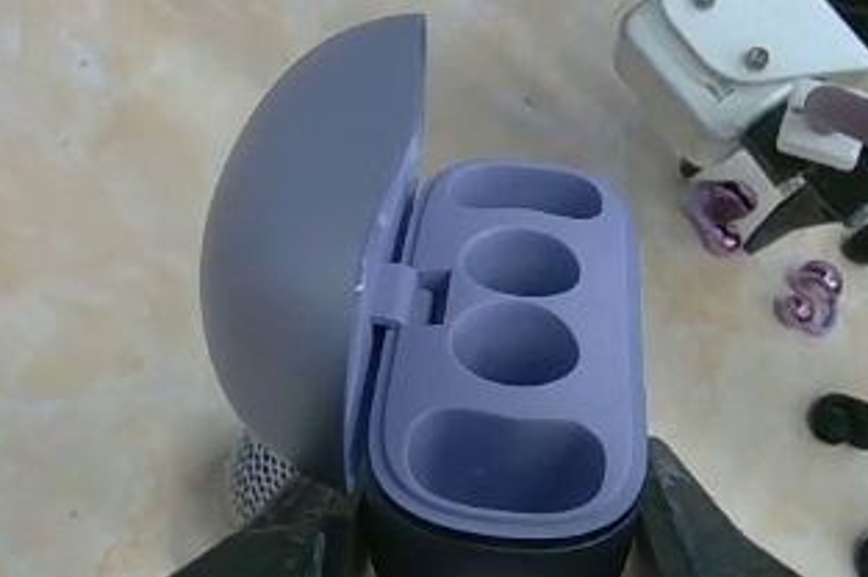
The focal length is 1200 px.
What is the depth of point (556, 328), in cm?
12.6
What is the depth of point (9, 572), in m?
0.292
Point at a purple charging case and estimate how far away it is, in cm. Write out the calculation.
Pixel: (414, 309)
Opposite edges: (261, 102), (629, 547)
Size in pixels = sqrt((629 - 261)^2 + (547 - 102)^2) = 577 px
Actual size ≈ 5.8 cm
Depth = focal length * actual size / size in pixels = 1200 * 5.8 / 577 = 12.1 cm
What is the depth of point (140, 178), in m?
0.356
